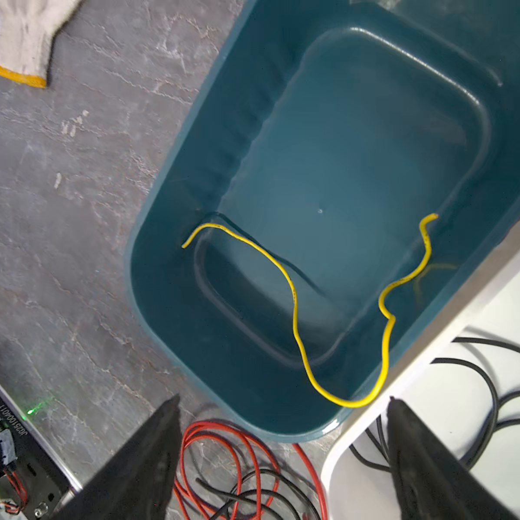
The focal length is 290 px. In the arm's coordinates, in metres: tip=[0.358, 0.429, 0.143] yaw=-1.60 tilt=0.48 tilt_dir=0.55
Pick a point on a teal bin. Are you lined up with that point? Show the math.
Teal bin: pixel (368, 116)
Going straight down, the gripper lands at: (326, 309)
Offset right in the picture ≈ 0.028 m
Offset up in the picture ≈ 0.128 m
Picture right, in the arm's axes = (cos(yaw), sin(yaw)) = (cos(-1.60), sin(-1.60)) = (-0.029, -1.000)
Picture up, in the arm's axes = (-sin(yaw), cos(yaw)) = (1.000, -0.029)
Move = offset right · picture right + offset up · picture up = 0.028 · (-0.029, -1.000) + 0.128 · (1.000, -0.029) = (0.127, -0.032) m
Goal = tip + move = (0.358, 0.429) + (0.127, -0.032) = (0.485, 0.397) m
Length of the move = √(0.127² + (-0.032)²) = 0.131 m
Lined up (within 0.02 m)? 0.131 ≥ 0.02, so no
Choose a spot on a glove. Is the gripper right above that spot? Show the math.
Glove: pixel (30, 20)
Going straight down, the gripper lands at: (326, 309)
Offset right in the picture ≈ -0.270 m
Offset up in the picture ≈ 0.236 m
Picture right, in the arm's axes = (cos(yaw), sin(yaw)) = (cos(-1.60), sin(-1.60)) = (-0.029, -1.000)
Picture up, in the arm's axes = (-sin(yaw), cos(yaw)) = (1.000, -0.029)
Move = offset right · picture right + offset up · picture up = -0.270 · (-0.029, -1.000) + 0.236 · (1.000, -0.029) = (0.244, 0.263) m
Goal = tip + move = (0.358, 0.429) + (0.244, 0.263) = (0.602, 0.692) m
Length of the move = √(0.244² + 0.263²) = 0.359 m
Lined up (within 0.02 m)? 0.359 ≥ 0.02, so no
